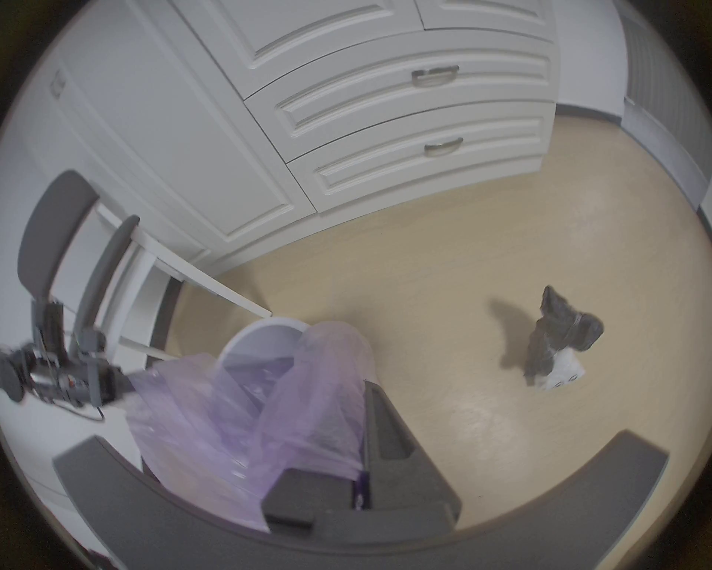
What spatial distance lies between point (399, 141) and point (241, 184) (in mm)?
429

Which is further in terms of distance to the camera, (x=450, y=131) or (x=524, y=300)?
(x=450, y=131)

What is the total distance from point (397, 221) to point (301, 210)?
0.959 feet

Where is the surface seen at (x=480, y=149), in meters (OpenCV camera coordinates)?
(0.348, -0.378, 0.407)

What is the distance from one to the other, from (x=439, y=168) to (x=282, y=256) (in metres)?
0.581

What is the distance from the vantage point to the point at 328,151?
16.05 inches

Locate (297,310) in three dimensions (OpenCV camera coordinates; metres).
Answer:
(-0.165, 0.070, 0.527)

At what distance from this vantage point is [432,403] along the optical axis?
1.035ft

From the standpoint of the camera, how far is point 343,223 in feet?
2.058

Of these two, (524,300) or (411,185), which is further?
(411,185)

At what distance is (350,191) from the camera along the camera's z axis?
0.514 m

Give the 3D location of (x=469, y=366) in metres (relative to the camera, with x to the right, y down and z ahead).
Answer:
(0.220, 0.156, 0.323)

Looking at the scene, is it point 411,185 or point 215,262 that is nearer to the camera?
point 411,185

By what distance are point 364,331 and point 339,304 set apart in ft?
0.326

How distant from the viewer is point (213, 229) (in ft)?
1.788

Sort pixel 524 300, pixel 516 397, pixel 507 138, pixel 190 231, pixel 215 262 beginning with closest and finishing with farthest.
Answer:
pixel 516 397 < pixel 524 300 < pixel 507 138 < pixel 190 231 < pixel 215 262

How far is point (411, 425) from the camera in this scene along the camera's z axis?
0.308 meters

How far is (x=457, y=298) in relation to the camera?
39.3cm

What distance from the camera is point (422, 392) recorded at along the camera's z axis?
1.091 ft

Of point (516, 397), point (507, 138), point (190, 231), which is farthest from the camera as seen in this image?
point (190, 231)

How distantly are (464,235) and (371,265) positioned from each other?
10.28 inches

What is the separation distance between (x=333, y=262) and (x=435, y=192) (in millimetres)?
390

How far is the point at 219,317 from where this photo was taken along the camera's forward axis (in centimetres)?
64.2
